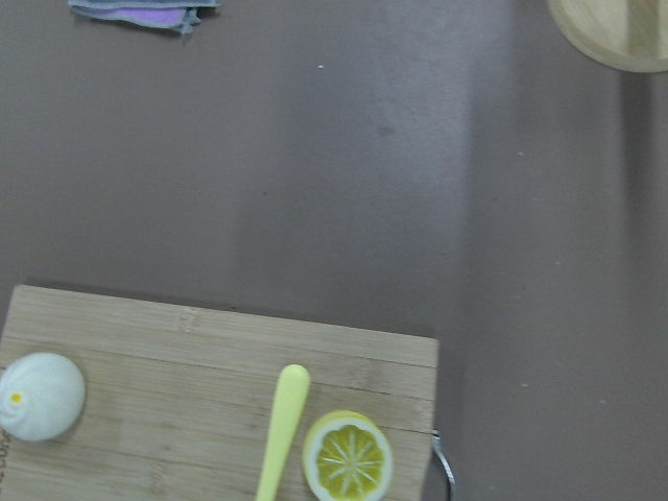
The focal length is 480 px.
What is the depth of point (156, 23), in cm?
43.3
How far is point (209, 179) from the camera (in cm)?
40.6
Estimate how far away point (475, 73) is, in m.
0.407
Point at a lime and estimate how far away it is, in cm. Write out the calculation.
Location: (347, 459)
Edges: (303, 455), (391, 455)
Size in the image = 391 - 303 = 88 px
Actual size ≈ 5.9 cm
Depth = focal length × actual size / size in the image = 480 × 5.9 / 88 = 32.2 cm
